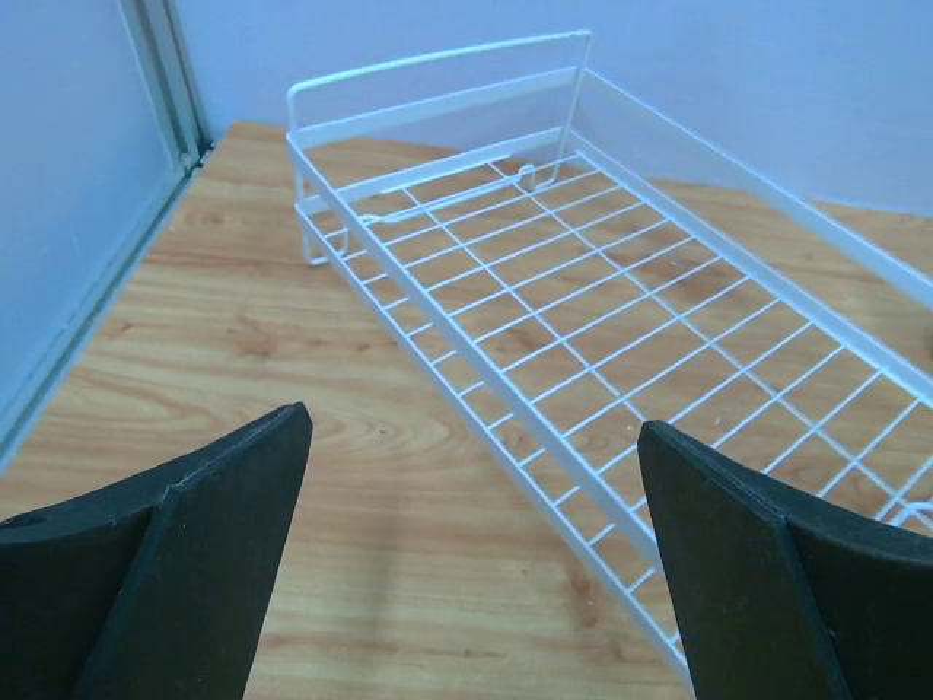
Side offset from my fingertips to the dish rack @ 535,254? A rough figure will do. 4 cm right
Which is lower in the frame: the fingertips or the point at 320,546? the point at 320,546
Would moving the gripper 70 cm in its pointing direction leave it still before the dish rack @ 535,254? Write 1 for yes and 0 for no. 0
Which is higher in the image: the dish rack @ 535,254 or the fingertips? the dish rack @ 535,254
